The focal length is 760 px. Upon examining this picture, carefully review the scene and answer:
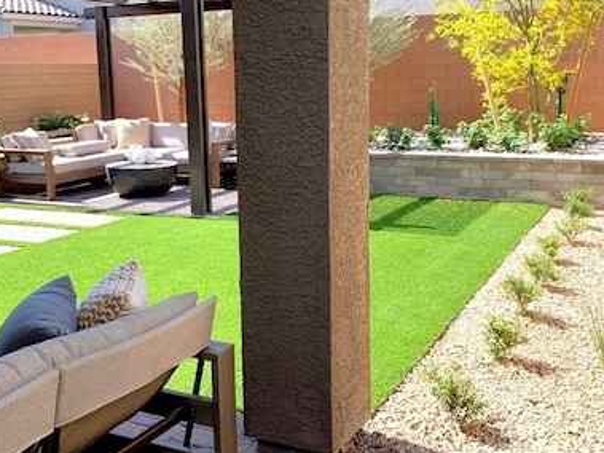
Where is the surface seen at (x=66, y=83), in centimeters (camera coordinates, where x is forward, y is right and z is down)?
(1434, -454, -275)

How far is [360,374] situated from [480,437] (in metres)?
0.66

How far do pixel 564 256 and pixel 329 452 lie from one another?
4.23m

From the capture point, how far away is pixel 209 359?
2995 mm

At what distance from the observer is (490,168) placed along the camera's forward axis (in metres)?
9.30

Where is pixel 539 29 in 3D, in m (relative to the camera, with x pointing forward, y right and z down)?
(10.29, 3.20, -2.66)

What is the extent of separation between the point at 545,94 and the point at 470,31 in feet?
6.92

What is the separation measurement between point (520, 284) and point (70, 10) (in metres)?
21.7

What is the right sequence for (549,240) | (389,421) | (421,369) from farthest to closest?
(549,240) → (421,369) → (389,421)

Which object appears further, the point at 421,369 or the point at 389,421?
the point at 421,369

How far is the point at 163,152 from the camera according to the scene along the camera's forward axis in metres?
11.4

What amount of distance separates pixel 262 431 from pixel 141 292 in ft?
2.61

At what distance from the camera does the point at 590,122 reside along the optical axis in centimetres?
1221

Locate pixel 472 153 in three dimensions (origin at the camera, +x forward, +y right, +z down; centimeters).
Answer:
(954, 213, -91)

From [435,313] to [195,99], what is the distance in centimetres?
472

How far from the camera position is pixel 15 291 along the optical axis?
5.98 m

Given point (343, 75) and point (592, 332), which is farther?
point (592, 332)

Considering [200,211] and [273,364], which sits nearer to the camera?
[273,364]

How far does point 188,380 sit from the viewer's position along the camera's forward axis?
414cm

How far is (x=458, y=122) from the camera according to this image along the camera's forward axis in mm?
12855

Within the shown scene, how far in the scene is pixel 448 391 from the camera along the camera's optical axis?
3.71 m

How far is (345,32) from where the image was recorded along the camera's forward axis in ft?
9.72

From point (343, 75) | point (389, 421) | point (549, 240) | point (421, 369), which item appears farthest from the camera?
point (549, 240)
